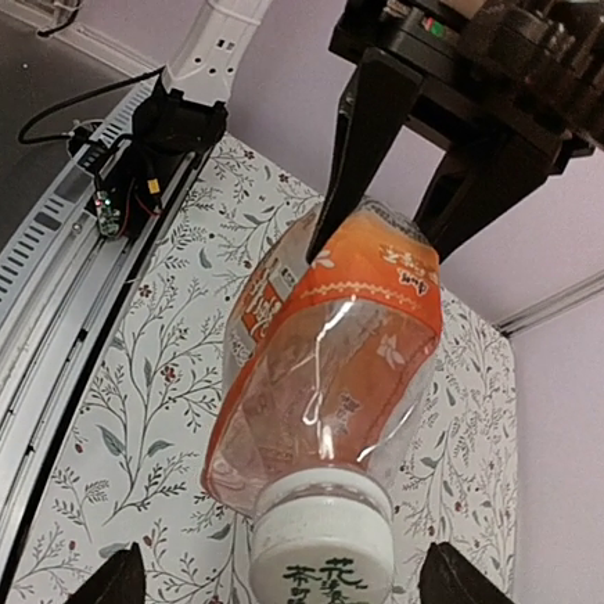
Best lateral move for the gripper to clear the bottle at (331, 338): left.
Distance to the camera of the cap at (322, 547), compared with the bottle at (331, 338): closer.
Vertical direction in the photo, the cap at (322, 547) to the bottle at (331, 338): up.
